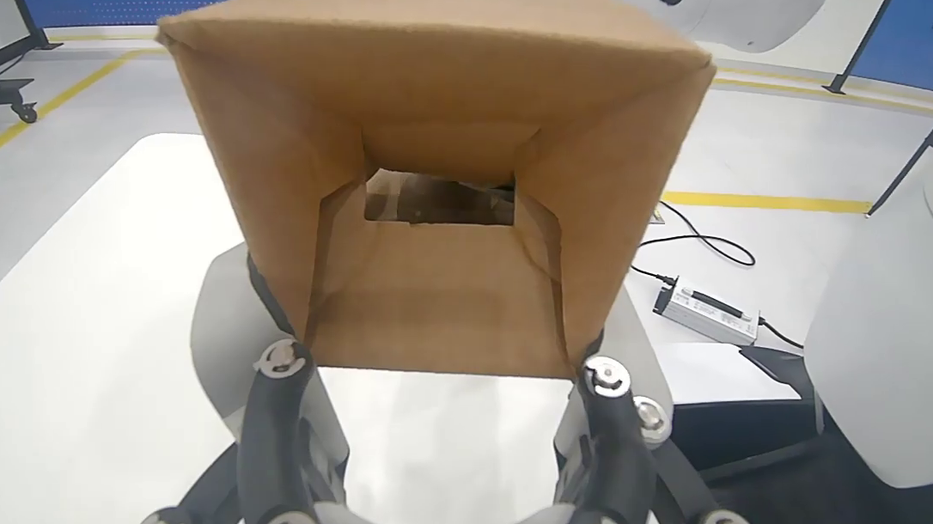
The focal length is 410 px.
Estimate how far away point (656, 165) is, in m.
0.072
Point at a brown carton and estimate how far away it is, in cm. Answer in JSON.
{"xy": [318, 79], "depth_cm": 7.0}
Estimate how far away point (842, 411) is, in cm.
32.5
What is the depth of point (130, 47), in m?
2.673
